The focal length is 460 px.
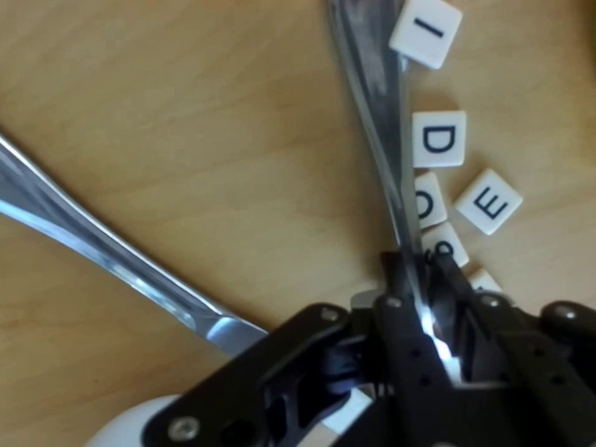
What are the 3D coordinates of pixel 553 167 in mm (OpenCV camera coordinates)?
(94, -21, 160)

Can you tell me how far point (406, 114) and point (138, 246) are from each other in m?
0.105

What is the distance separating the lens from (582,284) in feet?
0.575

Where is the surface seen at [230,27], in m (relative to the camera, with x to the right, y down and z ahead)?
(-0.021, -0.062, 0.147)

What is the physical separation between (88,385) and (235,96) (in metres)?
0.128

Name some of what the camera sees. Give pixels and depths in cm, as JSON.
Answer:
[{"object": "silver fork", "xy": [379, 100], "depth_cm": 15.0}]

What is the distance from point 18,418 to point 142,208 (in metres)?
0.105

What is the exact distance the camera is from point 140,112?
0.509ft

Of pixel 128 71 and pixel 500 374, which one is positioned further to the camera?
pixel 128 71

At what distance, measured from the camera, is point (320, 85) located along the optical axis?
152 mm

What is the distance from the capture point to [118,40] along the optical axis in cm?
14.8

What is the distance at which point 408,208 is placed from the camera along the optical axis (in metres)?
0.160

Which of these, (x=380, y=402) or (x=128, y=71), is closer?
(x=380, y=402)

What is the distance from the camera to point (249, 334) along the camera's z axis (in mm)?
177

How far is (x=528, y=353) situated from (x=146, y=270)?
128mm

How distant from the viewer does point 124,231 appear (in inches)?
6.61

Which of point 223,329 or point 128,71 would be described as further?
point 223,329

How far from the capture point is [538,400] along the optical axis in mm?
79
